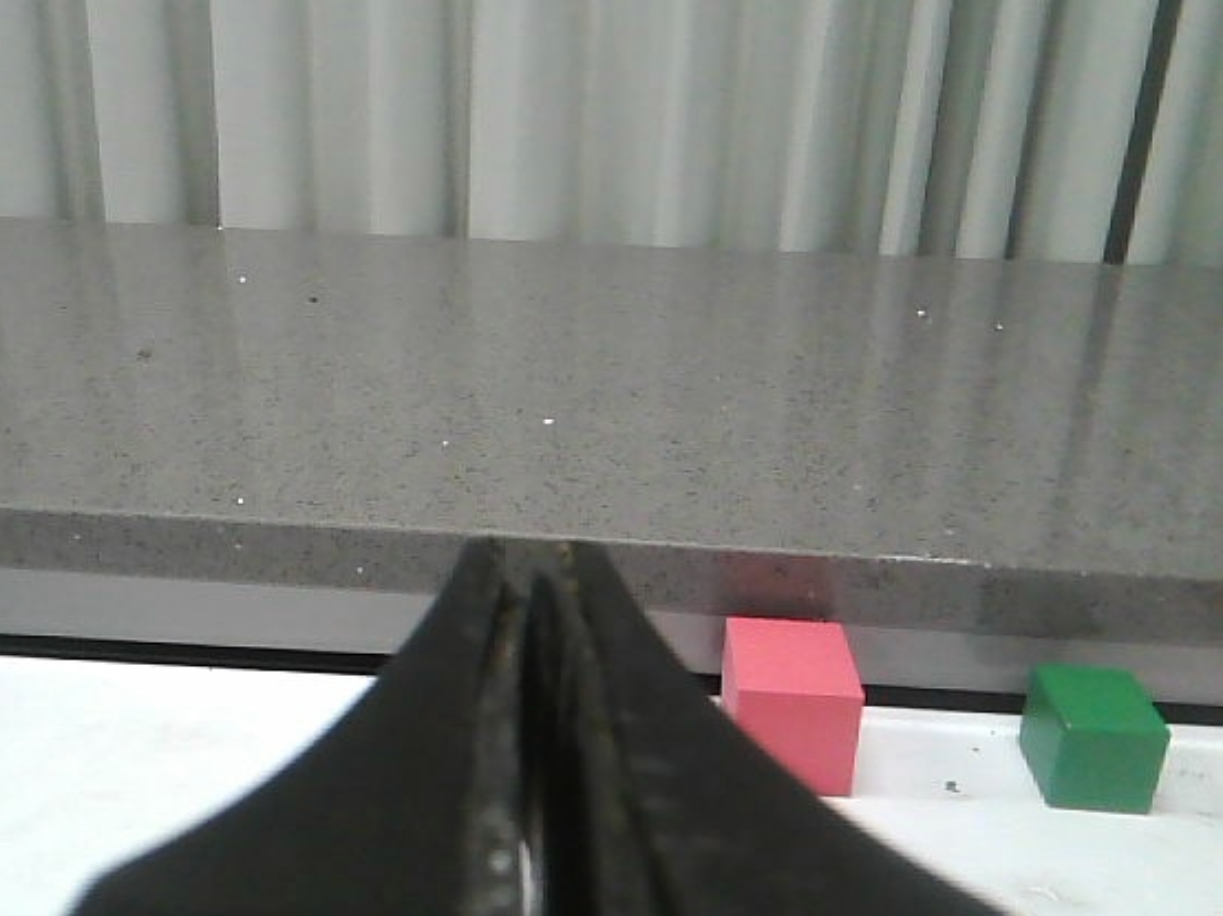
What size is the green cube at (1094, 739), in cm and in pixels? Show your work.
True size: about 6.9 cm
Edges: (1088, 809), (1101, 666)
Size in the image = sqrt((1101 - 1088)^2 + (809 - 666)^2) = 144 px
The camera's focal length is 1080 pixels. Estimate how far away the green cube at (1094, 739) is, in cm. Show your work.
Distance = focal length * true size / size in the image = 1080 * 6.9 / 144 = 51.8 cm
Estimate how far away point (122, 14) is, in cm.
114.9
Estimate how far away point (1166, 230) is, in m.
1.127
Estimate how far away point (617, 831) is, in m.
0.071
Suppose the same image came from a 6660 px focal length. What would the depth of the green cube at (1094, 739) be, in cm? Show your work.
Distance = focal length * true size / size in the image = 6660 * 6.9 / 144 = 319.1 cm
